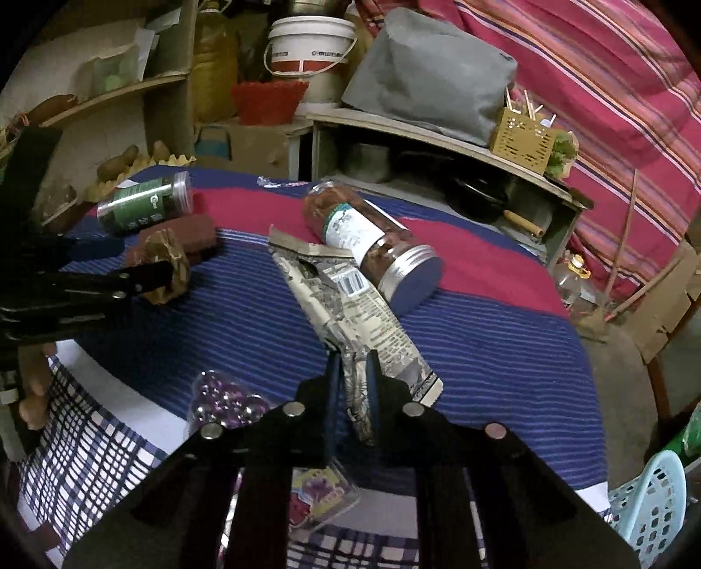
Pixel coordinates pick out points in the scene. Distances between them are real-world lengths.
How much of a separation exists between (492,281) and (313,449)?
9.38 inches

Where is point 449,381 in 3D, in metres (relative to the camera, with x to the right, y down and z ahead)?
(0.067, 0.064, 0.169)

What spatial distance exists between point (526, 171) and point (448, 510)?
0.69 metres

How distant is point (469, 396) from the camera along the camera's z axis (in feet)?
0.53

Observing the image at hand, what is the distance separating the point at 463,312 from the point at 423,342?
0.05 meters

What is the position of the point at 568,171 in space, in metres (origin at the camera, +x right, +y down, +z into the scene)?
(0.681, -0.367, 0.584)

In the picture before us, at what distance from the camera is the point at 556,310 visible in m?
0.22

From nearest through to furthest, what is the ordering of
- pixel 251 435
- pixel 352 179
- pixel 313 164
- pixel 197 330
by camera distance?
pixel 251 435
pixel 197 330
pixel 313 164
pixel 352 179

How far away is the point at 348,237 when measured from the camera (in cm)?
20.6

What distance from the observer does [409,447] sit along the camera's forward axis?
6.7 cm

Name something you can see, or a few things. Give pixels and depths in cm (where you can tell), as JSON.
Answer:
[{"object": "light blue basket", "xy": [653, 503]}, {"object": "brown-filled jar", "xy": [373, 244], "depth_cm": 19.1}, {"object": "ball", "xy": [179, 275], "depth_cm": 17.3}, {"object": "empty printed foil packet", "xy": [350, 301], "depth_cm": 14.2}]

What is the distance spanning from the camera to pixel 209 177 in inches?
13.87

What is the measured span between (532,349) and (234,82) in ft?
3.40

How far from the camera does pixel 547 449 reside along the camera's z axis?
0.12m

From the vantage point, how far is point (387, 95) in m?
0.65

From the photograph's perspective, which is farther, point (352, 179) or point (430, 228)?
point (352, 179)

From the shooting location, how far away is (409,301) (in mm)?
200

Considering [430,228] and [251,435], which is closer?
[251,435]
